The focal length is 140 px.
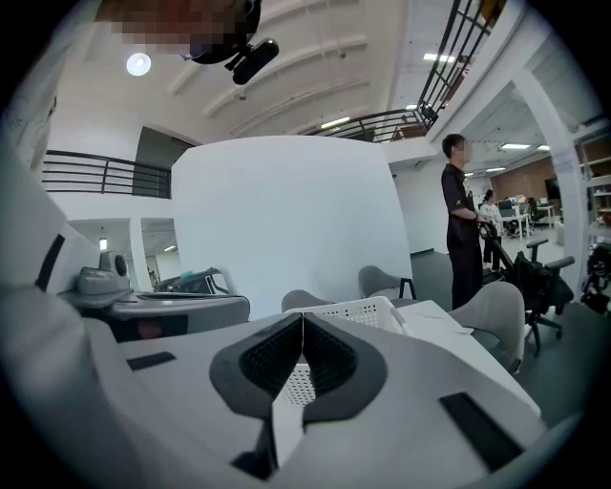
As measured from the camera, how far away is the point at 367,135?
2722mm

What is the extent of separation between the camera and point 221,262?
205.3cm

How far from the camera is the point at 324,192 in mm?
1478

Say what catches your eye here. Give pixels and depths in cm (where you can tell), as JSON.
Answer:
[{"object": "person", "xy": [461, 225]}, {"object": "basket", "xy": [358, 310], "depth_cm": 45.3}]

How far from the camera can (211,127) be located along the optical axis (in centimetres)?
357.6

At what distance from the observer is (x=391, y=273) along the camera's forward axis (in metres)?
1.354

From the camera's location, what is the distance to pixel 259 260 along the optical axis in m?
1.813

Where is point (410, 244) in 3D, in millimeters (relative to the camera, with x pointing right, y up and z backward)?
(2944, -55, -3480)

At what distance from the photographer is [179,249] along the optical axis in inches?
96.64

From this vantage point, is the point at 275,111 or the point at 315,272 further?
the point at 275,111

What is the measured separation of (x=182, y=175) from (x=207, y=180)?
3.266ft

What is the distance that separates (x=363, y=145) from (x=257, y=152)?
1323mm

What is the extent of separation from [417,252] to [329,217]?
3.505 metres

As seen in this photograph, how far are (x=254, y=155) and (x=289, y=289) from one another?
1819 millimetres

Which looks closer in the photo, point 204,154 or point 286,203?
point 286,203

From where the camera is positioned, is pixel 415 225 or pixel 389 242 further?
pixel 415 225

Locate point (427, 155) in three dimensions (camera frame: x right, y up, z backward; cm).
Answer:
(250.7, 180.2, -215.3)

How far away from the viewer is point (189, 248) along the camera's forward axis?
2320 millimetres
